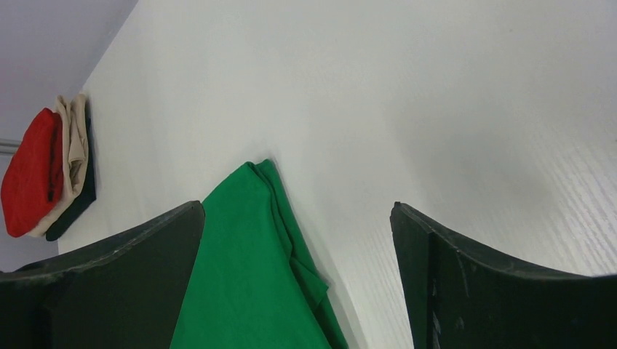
Could you estimate how far point <582, 97> is from the camera?

18.7 cm.

Of point <236, 187> and point <412, 187>, which has the smaller depth?

Point <412, 187>.

For point <489, 273> and point <600, 43>, which is farther from the camera?

Point <600, 43>.

Say the depth of point <265, 179>.

32.3 cm.

Give an estimate of the distance between point <582, 97> and point <489, 273>.

18.9 cm.

What distance separates point <234, 136> from the camera?

36.8 cm.

